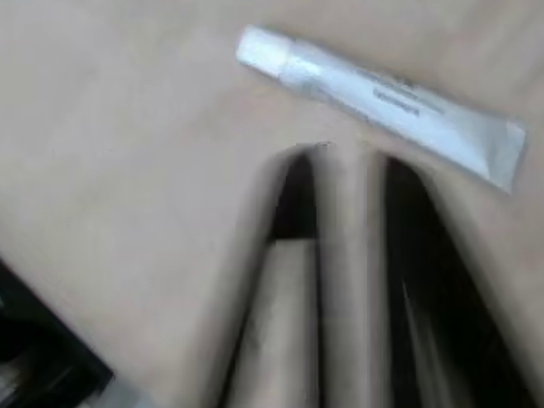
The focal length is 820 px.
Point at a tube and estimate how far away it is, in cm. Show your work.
Location: (385, 104)
Endpoints: (246, 29), (520, 162)
Size in pixels = √((520 − 246)² + (162 − 29)²) = 305 px
Actual size ≈ 7.7 cm
Depth = focal length × actual size / size in pixels = 820 × 7.7 / 305 = 20.7 cm
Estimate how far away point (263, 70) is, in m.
0.207
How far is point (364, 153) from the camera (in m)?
0.210
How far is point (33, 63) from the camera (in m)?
0.210
